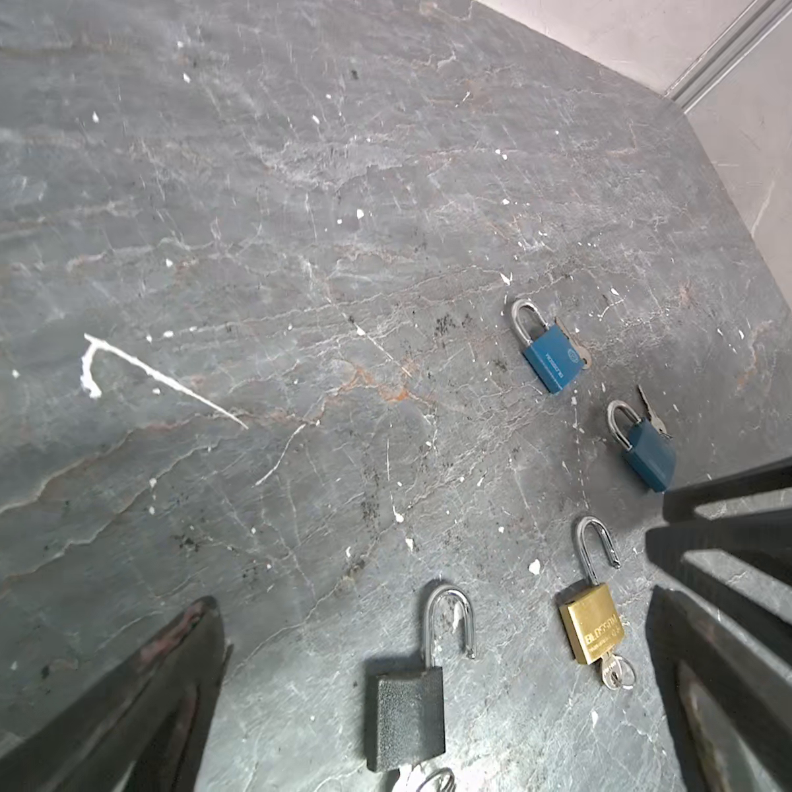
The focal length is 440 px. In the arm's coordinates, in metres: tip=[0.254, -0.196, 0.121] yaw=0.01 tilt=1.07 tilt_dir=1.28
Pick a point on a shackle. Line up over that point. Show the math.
Shackle: at (445, 589)
Where the gripper would land: (309, 644)
Offset right in the picture ≈ 0.059 m
Offset up in the picture ≈ 0.020 m
Picture right, in the arm's axes = (cos(yaw), sin(yaw)) = (cos(0.01), sin(0.01)) = (1.000, 0.010)
Picture up, in the arm's axes = (-sin(yaw), cos(yaw)) = (-0.010, 1.000)
Move = offset right × picture right + offset up × picture up = 0.059 × (1.000, 0.010) + 0.020 × (-0.010, 1.000) = (0.059, 0.021) m
New position = tip + move = (0.254, -0.196) + (0.059, 0.021) = (0.313, -0.175) m
Distance to move = √(0.059² + 0.021²) = 0.063 m
Lined up before the move (within 0.02 m)? 0.063 ≥ 0.02, so no
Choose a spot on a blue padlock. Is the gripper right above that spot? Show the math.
Blue padlock: at (555, 356)
Where the gripper would land: (309, 644)
Offset right in the picture ≈ 0.136 m
Offset up in the picture ≈ 0.156 m
Picture right, in the arm's axes = (cos(yaw), sin(yaw)) = (cos(0.01), sin(0.01)) = (1.000, 0.010)
Picture up, in the arm's axes = (-sin(yaw), cos(yaw)) = (-0.010, 1.000)
Move = offset right × picture right + offset up × picture up = 0.136 × (1.000, 0.010) + 0.156 × (-0.010, 1.000) = (0.134, 0.157) m
New position = tip + move = (0.254, -0.196) + (0.134, 0.157) = (0.388, -0.039) m
Distance to move = √(0.134² + 0.157²) = 0.206 m
Lined up (within 0.02 m)? 0.206 ≥ 0.02, so no
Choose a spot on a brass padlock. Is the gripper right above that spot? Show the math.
Brass padlock: at (590, 617)
Where the gripper would land: (309, 644)
Offset right in the picture ≈ 0.145 m
Offset up in the picture ≈ 0.012 m
Picture right, in the arm's axes = (cos(yaw), sin(yaw)) = (cos(0.01), sin(0.01)) = (1.000, 0.010)
Picture up, in the arm's axes = (-sin(yaw), cos(yaw)) = (-0.010, 1.000)
Move = offset right × picture right + offset up × picture up = 0.145 × (1.000, 0.010) + 0.012 × (-0.010, 1.000) = (0.145, 0.013) m
New position = tip + move = (0.254, -0.196) + (0.145, 0.013) = (0.399, -0.183) m
Distance to move = √(0.145² + 0.013²) = 0.146 m
Lined up (within 0.02 m)? 0.146 ≥ 0.02, so no
